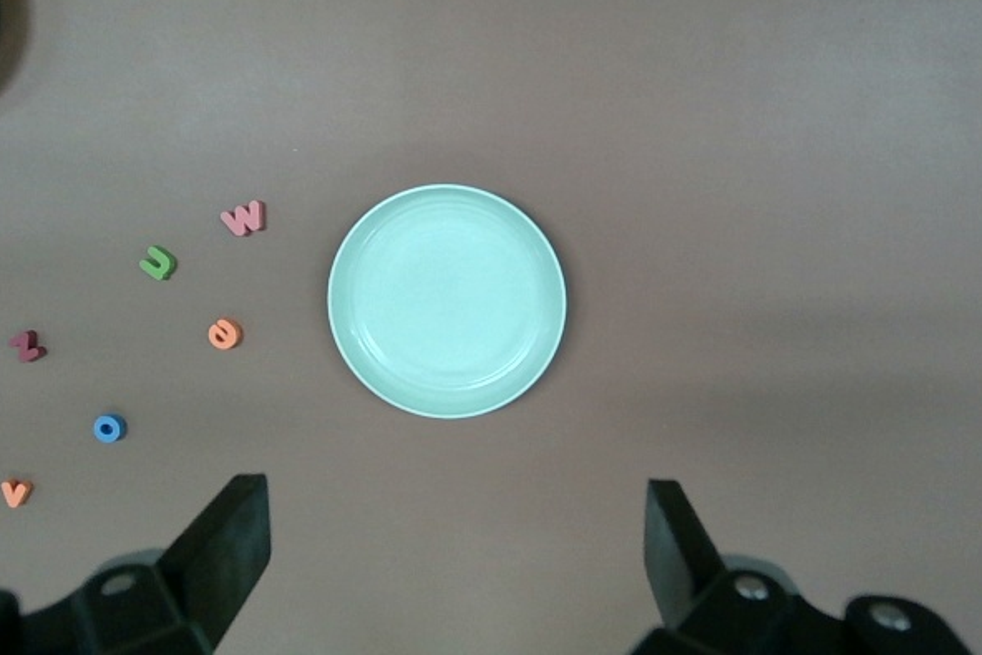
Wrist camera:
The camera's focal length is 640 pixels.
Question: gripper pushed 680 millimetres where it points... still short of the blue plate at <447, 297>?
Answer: No

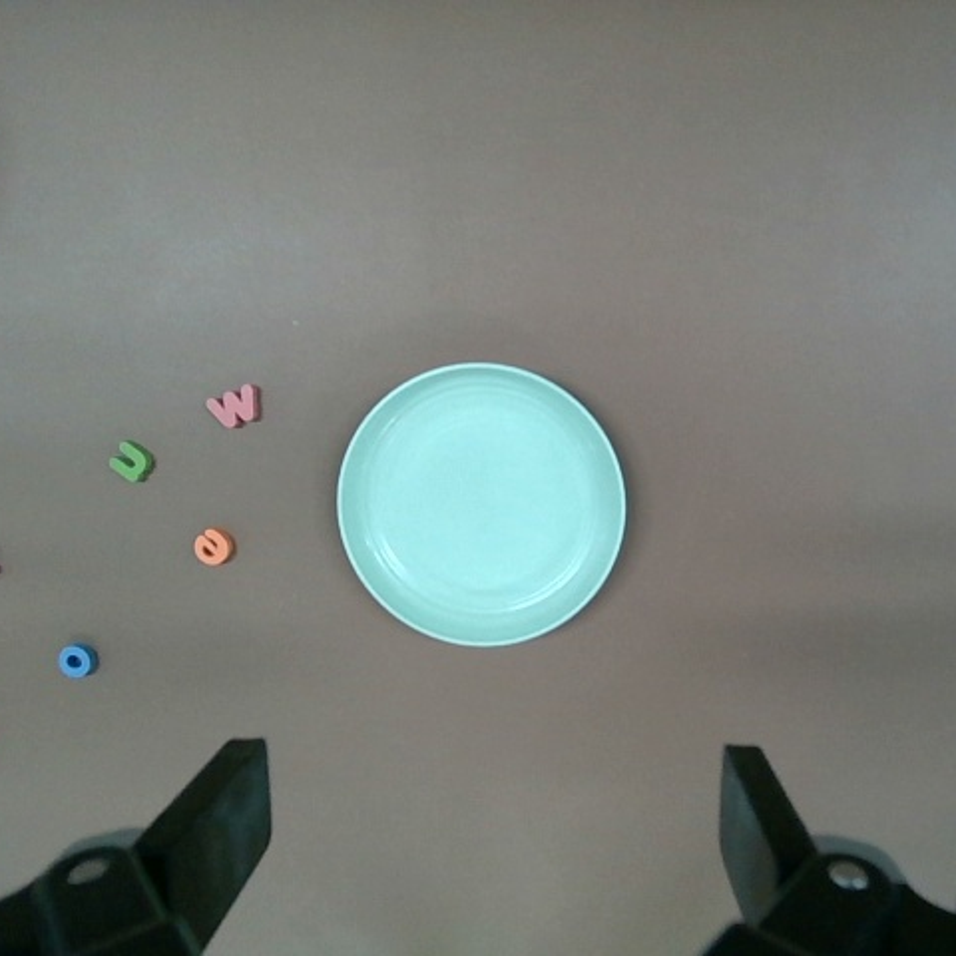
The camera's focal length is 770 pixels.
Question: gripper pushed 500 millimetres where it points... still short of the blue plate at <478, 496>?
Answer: No

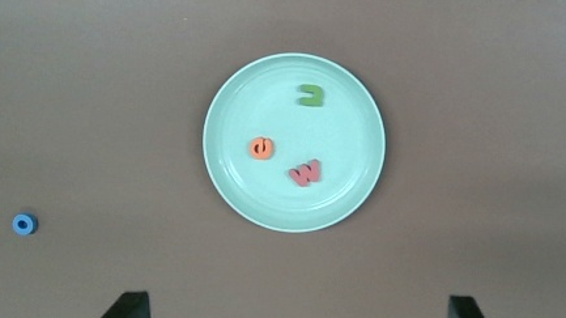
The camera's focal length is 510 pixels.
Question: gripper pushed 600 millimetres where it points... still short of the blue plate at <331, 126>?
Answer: No

